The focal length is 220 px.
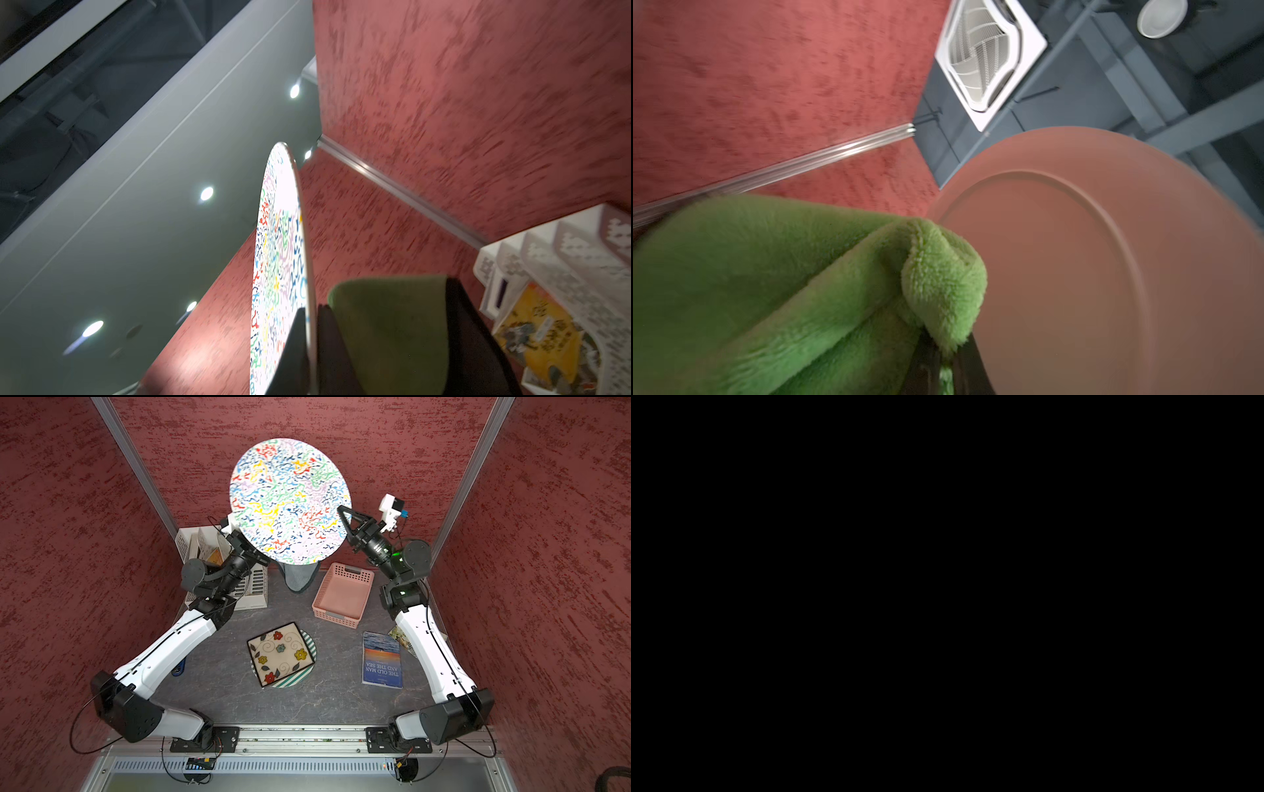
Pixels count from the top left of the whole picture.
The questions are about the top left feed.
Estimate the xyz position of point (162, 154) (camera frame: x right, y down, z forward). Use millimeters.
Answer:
(-1087, -268, 1613)

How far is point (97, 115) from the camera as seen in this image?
146.1 centimetres

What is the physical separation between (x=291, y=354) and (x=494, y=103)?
0.512m

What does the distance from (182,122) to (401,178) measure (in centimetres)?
157.5

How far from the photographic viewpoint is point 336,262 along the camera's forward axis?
0.788 meters

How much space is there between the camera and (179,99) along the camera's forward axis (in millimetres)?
1523

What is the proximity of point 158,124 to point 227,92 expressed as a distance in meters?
0.571

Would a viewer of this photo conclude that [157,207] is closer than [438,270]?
No

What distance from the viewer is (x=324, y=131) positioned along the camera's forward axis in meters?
0.891

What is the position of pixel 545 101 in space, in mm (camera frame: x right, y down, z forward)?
(370, -135, 348)

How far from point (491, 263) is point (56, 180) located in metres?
2.248

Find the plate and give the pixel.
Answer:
(279, 256)

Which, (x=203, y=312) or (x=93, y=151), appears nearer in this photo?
(x=203, y=312)

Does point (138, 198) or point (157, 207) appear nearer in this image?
point (138, 198)

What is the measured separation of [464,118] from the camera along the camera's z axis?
45.8 cm

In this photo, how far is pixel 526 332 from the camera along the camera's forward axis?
497 mm

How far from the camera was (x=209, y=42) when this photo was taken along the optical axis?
1.555m

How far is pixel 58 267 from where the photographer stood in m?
1.416
